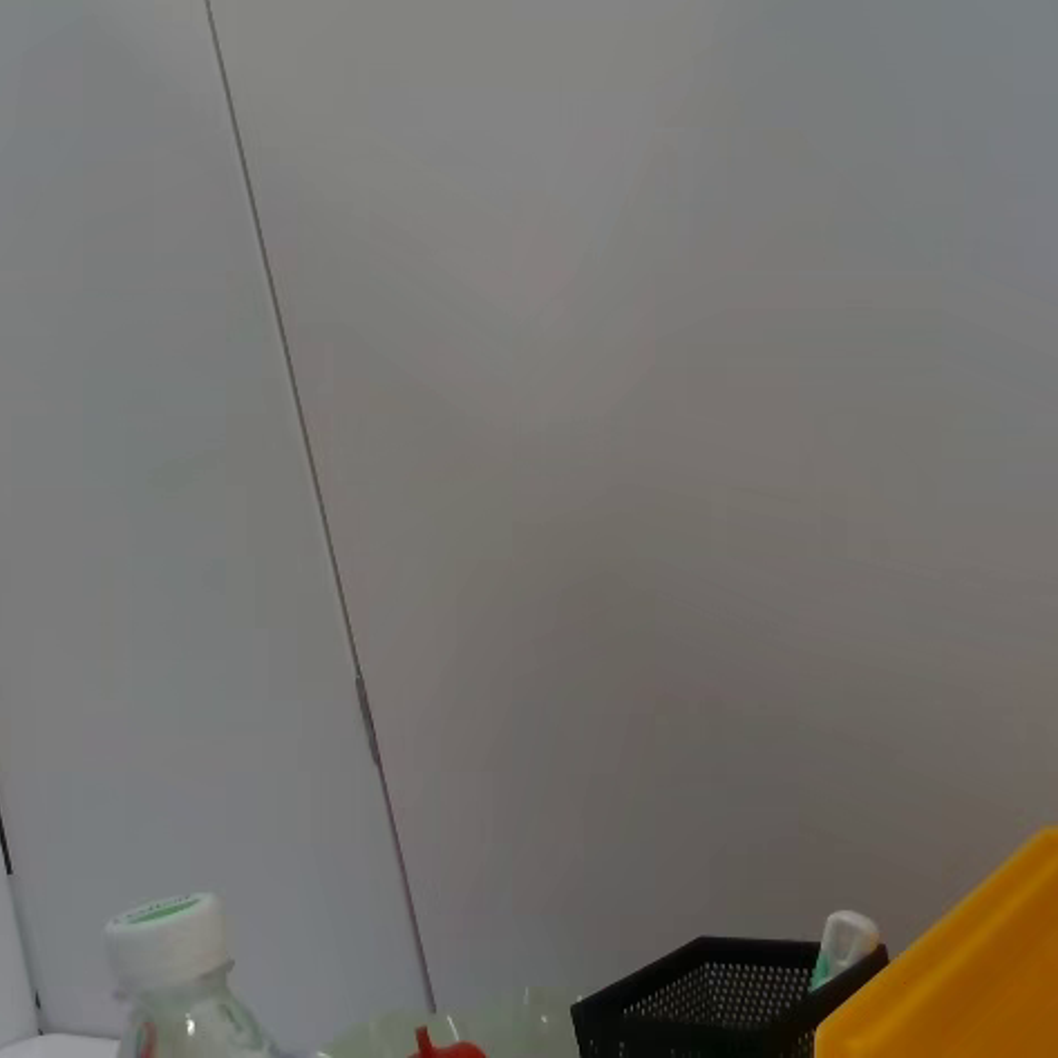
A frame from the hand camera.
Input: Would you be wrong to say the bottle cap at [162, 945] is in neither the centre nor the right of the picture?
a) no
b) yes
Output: a
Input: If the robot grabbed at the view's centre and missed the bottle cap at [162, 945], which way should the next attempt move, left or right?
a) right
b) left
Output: b
